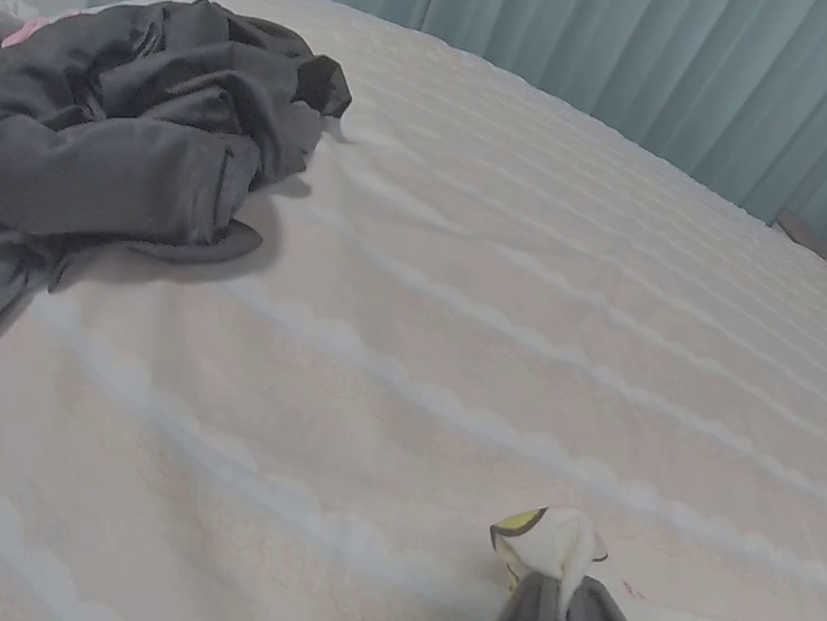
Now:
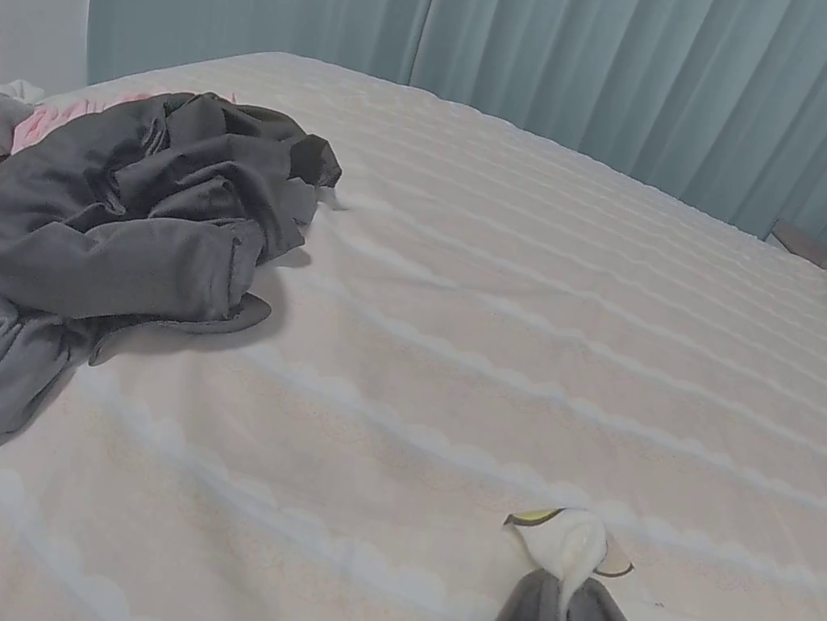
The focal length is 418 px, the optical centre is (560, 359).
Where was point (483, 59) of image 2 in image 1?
[500, 14]
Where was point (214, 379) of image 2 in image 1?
[190, 314]
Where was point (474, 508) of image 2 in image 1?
[490, 484]
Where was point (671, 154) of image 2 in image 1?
[684, 131]
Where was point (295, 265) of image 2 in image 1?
[293, 195]
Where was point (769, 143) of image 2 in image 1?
[784, 131]
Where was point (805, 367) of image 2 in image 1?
[815, 358]
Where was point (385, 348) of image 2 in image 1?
[391, 294]
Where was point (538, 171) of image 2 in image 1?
[553, 130]
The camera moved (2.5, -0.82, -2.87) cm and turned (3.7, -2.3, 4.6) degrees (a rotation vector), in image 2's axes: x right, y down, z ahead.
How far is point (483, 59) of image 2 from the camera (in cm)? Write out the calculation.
Same point in image 1: (500, 14)
Lens distortion: too large to triangulate
Estimated depth ≈ 107.3 cm
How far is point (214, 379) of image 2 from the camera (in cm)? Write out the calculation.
Same point in image 1: (190, 314)
Lens distortion: too large to triangulate
Estimated depth ≈ 19.3 cm
